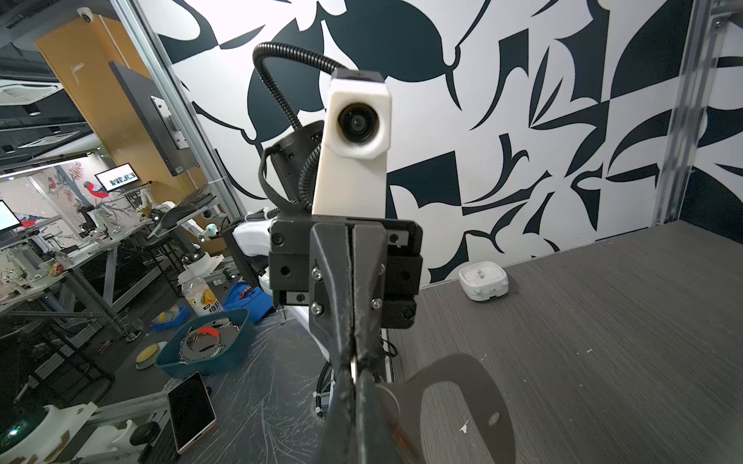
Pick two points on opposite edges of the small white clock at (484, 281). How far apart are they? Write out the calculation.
True size ≈ 8.7 cm
Opposite edges: (479, 263), (489, 298)
Size in pixels = √((489 − 479)² + (298 − 263)²) = 36 px
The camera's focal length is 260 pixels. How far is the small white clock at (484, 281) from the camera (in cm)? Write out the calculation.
Depth = focal length × true size / size in pixels = 260 × 8.7 / 36 = 62.8 cm
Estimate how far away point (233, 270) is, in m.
1.128
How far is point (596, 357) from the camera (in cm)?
42.1
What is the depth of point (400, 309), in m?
0.173
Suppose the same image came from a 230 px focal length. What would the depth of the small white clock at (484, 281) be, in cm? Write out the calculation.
Depth = focal length × true size / size in pixels = 230 × 8.7 / 36 = 55.6 cm
